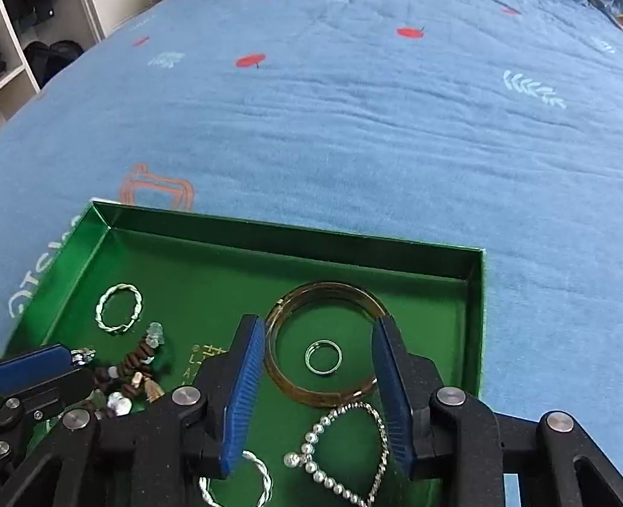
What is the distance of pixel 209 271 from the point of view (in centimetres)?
25.5

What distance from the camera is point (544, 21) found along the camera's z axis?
55.0cm

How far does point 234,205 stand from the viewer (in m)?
0.298

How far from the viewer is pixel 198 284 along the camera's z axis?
9.88 inches

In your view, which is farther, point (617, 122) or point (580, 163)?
point (617, 122)

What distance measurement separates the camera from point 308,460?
17.1 centimetres

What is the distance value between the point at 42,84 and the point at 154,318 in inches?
56.16

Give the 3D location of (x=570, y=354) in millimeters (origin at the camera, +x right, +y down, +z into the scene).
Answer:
(162, 67, 187)

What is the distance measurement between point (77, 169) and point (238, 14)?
508mm

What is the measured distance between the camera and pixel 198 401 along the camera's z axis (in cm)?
7.9

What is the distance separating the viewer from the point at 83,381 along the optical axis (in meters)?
0.153

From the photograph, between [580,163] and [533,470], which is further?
[580,163]

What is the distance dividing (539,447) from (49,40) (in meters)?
1.870

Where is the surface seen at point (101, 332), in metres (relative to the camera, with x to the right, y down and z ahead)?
(-0.152, 0.059, 0.238)

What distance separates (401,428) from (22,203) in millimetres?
486

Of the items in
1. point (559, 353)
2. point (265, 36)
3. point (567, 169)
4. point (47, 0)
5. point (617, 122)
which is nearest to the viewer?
point (559, 353)

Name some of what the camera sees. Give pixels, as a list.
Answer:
- small ring (323,355)

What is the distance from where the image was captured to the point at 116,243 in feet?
0.935
